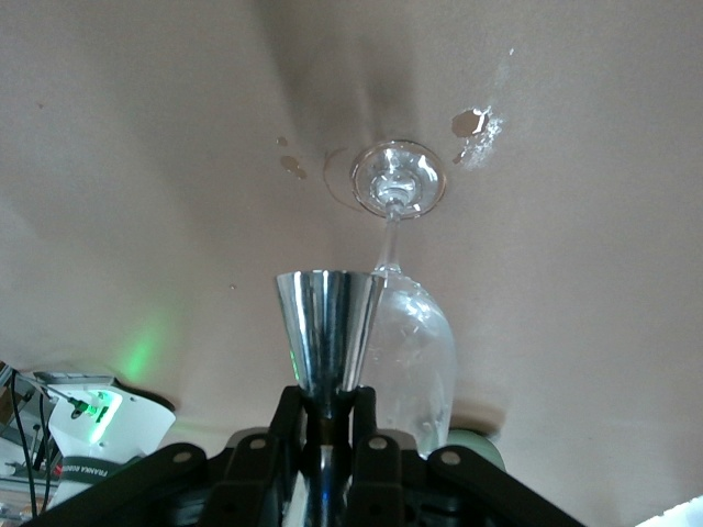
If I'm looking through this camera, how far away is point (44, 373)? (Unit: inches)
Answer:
28.6 in
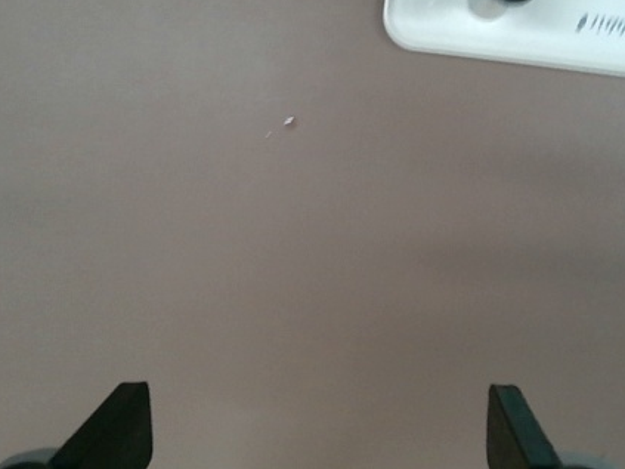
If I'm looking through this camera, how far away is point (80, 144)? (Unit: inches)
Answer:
24.0 in
